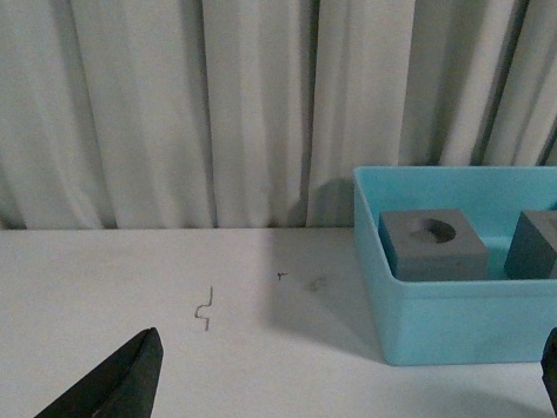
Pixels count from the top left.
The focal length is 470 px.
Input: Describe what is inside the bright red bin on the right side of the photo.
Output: The bin is actually light blue, and it holds grey blocks.
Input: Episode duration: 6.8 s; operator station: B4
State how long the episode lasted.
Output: The episode lasted 6.8 seconds.
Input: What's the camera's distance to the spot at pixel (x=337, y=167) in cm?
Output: 59.3 cm
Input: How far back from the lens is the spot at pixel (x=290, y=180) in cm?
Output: 60.9 cm
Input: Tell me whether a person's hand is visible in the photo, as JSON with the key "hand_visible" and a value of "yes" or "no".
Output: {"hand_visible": "no"}
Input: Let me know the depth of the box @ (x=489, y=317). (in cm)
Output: 39.0 cm
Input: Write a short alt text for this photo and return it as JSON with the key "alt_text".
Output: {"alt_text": "An open container with blocks inside on a pale surface, in front of a hanging curtain."}
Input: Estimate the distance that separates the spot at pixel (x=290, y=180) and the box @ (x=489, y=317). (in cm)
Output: 30.3 cm
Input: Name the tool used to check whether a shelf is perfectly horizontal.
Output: A spirit level
